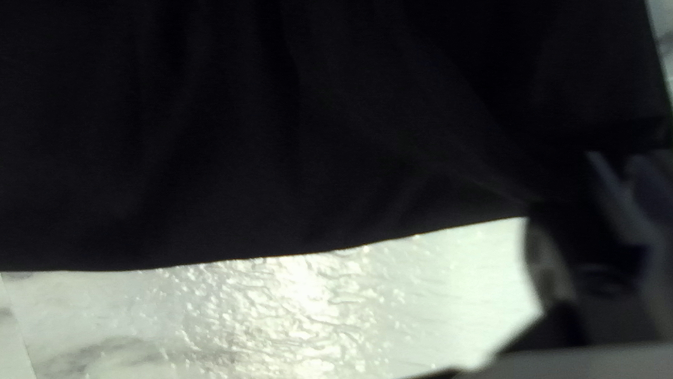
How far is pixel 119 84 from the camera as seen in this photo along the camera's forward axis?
0.663 feet

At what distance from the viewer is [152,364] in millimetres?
253

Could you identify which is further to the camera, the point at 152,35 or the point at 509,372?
the point at 152,35

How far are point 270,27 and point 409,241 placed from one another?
74 millimetres

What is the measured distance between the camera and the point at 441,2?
6.59 inches

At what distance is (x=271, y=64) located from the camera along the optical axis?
186 mm

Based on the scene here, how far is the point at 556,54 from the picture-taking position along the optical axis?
163 mm

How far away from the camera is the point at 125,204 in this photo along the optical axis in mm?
219

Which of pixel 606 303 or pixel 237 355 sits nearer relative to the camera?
pixel 606 303

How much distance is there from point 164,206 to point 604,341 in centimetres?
15.0

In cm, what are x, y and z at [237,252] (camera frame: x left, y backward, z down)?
(3.1, -21.4, 2.0)

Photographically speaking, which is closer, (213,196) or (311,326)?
(213,196)

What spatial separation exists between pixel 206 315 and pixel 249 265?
0.028m

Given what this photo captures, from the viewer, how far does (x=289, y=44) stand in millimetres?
183

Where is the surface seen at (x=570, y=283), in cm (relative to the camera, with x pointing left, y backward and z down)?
(-3.8, -11.2, 1.5)

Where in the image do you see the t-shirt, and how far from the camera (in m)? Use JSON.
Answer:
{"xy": [224, 59], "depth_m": 0.188}

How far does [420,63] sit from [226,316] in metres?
0.115

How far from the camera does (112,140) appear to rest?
210 mm
